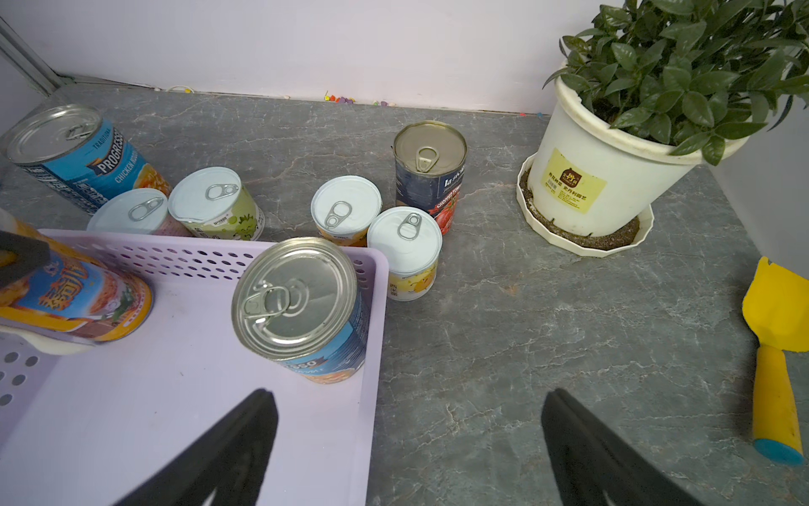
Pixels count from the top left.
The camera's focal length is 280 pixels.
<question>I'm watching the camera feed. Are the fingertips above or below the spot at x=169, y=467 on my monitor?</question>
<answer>The fingertips appear above the spot at x=169, y=467 in the image.</answer>
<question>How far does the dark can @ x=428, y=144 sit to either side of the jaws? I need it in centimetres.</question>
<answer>Around 2.0 centimetres right.</answer>
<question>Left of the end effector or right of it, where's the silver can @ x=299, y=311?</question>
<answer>Left, that's it.</answer>
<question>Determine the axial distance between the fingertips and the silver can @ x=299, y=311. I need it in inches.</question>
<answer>Estimated 3.6 inches.</answer>
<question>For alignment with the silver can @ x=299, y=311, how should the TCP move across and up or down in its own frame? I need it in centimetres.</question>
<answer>The gripper should go 7.5 centimetres left and 3.6 centimetres down.</answer>
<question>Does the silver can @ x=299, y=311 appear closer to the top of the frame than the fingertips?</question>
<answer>Yes.</answer>
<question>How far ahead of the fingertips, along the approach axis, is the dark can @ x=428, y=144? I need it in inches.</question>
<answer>9.3 inches forward.</answer>
